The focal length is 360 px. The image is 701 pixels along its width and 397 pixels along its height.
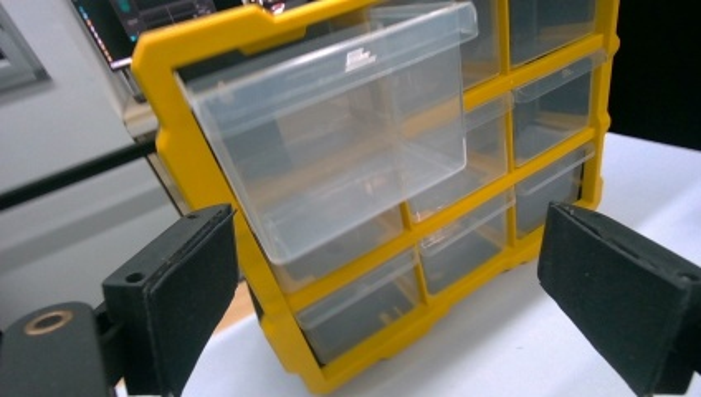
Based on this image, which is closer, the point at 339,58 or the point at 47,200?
the point at 339,58

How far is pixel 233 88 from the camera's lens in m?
0.116

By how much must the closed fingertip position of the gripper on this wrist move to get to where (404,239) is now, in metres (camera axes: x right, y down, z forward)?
(0.035, 0.028, 0.193)

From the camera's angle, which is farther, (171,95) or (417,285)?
(417,285)

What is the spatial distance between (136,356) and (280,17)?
0.185 m

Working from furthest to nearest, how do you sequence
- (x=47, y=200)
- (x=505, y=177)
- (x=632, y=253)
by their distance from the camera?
(x=47, y=200), (x=505, y=177), (x=632, y=253)

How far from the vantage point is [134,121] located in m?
1.176

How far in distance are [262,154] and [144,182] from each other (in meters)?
1.301

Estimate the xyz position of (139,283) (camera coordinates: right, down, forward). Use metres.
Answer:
(-0.035, 0.014, 0.060)

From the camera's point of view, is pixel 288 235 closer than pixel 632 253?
No

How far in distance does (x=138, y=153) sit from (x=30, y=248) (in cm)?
60.2

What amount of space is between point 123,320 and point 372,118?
120mm

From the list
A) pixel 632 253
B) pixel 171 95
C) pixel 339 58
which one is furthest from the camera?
pixel 171 95

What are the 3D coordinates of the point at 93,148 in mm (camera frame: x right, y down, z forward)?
(-818, -158, 1131)

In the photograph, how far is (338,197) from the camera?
16.1 centimetres

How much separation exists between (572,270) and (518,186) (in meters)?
0.291

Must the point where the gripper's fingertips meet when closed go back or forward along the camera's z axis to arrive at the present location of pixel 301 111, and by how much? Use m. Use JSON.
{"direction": "forward", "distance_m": 0.026}

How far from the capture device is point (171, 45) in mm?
175

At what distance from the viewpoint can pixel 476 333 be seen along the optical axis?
34.4 centimetres

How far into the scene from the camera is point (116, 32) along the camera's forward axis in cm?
137.3

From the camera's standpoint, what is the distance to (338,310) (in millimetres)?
289

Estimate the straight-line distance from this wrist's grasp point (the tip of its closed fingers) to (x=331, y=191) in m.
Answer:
0.051

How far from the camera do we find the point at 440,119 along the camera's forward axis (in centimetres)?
17.1

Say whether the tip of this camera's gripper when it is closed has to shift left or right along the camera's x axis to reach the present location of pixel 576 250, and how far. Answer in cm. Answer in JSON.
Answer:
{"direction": "right", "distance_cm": 4.1}

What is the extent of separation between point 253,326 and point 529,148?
36.0cm

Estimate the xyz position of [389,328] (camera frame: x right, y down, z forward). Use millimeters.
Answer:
(38, 126, 344)

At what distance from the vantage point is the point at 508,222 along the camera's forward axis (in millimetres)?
374
